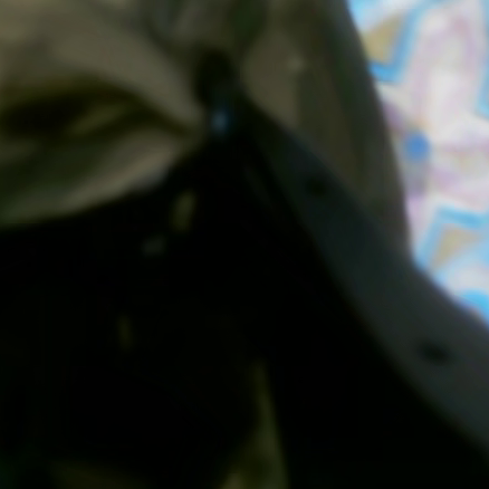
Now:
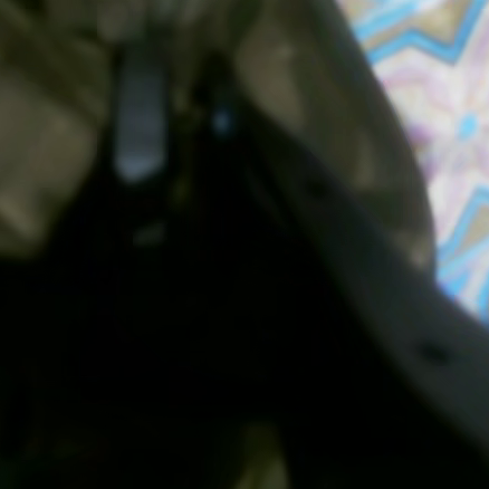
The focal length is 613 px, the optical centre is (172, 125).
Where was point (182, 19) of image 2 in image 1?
moved
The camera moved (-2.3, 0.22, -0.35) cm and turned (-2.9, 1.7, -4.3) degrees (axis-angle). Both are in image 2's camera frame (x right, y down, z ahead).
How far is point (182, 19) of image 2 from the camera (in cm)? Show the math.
Match in image 1: it moved, so can't triangulate
Estimated depth: about 11.2 cm
